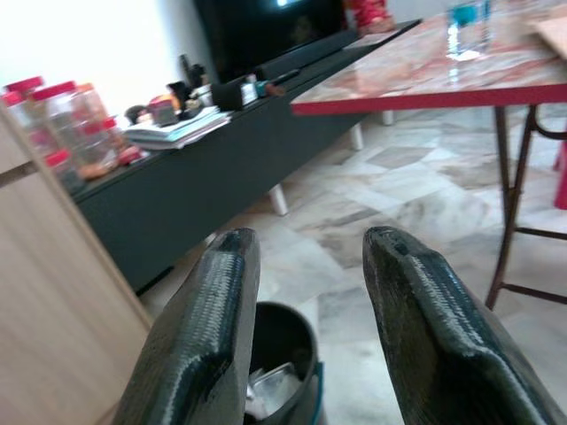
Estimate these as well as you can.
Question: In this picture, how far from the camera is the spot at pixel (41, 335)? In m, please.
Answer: 0.811 m

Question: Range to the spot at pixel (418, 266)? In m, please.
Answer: 0.070 m

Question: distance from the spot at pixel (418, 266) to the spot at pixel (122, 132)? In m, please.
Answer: 1.311 m

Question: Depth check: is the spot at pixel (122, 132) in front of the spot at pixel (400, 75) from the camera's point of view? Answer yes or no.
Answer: no

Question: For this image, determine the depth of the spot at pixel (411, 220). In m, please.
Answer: 1.404 m

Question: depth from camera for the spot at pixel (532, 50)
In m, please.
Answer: 0.451 m

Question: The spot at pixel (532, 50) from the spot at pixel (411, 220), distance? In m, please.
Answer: 0.998 m

